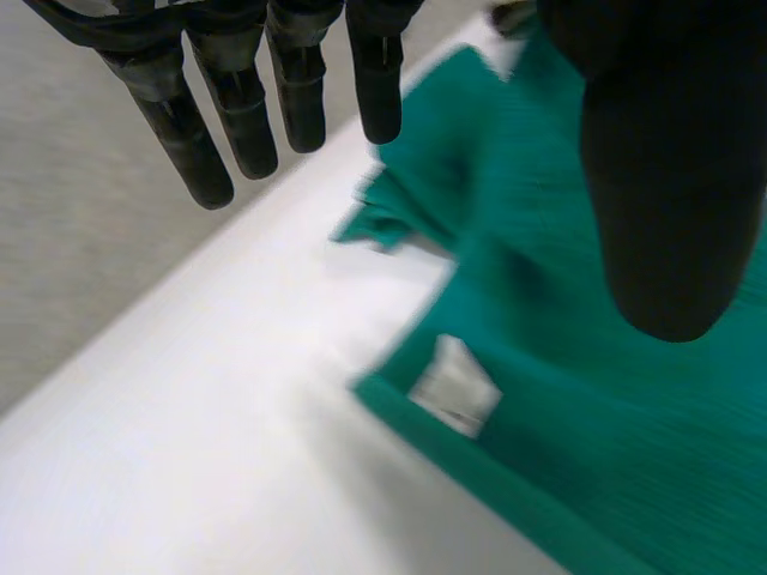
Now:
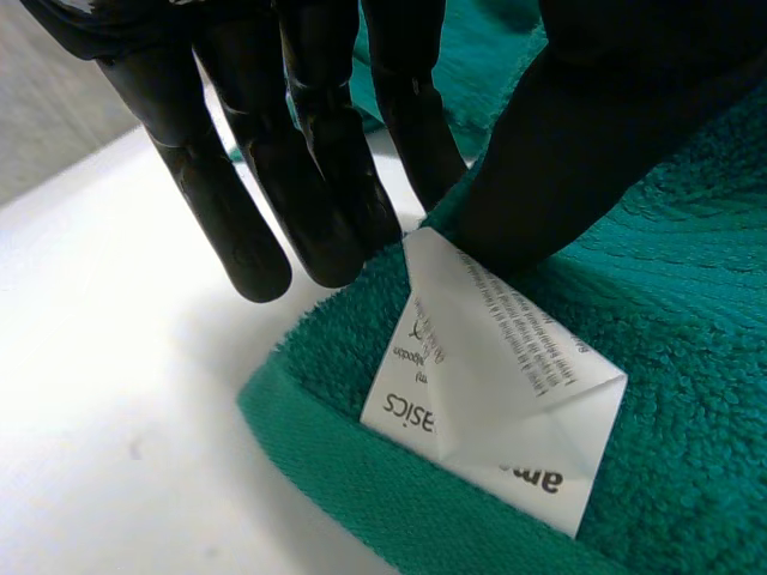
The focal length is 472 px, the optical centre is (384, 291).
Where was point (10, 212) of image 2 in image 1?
[195, 265]
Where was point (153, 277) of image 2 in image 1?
[299, 326]
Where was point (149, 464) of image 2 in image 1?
[310, 423]
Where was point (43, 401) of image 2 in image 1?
[256, 395]
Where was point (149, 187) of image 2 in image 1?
[286, 256]
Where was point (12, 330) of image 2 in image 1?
[227, 355]
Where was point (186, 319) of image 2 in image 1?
[319, 353]
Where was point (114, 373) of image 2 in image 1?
[287, 381]
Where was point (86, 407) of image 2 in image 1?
[277, 398]
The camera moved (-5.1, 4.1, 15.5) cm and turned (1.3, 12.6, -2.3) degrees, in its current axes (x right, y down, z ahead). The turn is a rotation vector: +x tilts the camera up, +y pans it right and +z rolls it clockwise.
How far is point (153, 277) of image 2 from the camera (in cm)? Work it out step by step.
In image 1: (299, 326)
Lens distortion: small
Corrected for the turn = (299, 326) rotated by (-1.3, -12.6, 2.3) degrees = (184, 334)
Shift in y = 334 - 277 = 57 px
Pixels from centre = 334 - 291 = 43 px
Depth = (focal length * move down - pixels from centre * move ahead) / shift = (472 * 4.1 - 43 * 15.5) / 57 = (1935.2 - 666.5) / 57 = 1268.7 / 57 = 22.3 cm
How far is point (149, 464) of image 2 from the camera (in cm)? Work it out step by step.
In image 1: (310, 423)
Lens distortion: small
Corrected for the turn = (310, 423) rotated by (-1.3, -12.6, 2.3) degrees = (191, 438)
Shift in x = 191 - 149 = 42 px
Pixels from centre = 191 - 384 = -193 px
Depth = (focal length * move right - pixels from centre * move ahead) / shift = (472 * (-5.1) - (-193) * 15.5) / 42 = (-2407.2 - (-2991.5)) / 42 = 584.3 / 42 = 13.9 cm
